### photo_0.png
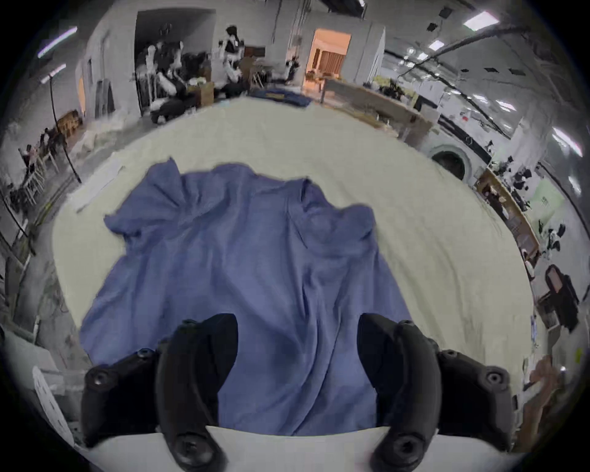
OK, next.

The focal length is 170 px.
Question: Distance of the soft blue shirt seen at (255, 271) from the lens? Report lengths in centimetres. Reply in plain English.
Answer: It's roughly 17.9cm from the lens.

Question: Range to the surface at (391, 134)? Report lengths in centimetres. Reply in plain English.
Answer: It's roughly 120.3cm from the lens.

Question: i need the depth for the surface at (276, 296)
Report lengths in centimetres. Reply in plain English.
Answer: That's 16.8cm.

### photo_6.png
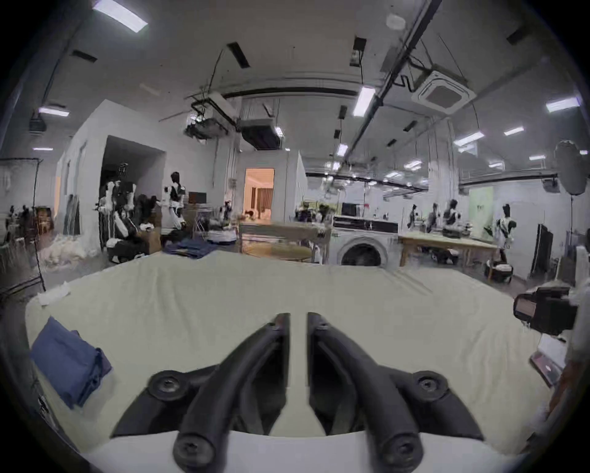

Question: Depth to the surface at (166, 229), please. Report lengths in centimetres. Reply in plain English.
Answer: Around 301.4cm.

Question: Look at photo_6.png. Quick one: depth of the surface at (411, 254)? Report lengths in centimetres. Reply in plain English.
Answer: About 401.3cm.

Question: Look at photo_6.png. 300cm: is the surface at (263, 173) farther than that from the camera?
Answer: yes

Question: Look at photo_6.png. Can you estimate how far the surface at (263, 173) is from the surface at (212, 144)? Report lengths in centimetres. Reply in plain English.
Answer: Somewhere around 229.4cm.

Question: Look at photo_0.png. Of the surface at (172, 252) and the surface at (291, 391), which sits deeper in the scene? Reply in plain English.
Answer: My answer is the surface at (172, 252).

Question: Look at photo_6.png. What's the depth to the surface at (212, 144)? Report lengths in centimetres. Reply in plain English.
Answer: Somewhere near 539.7cm.

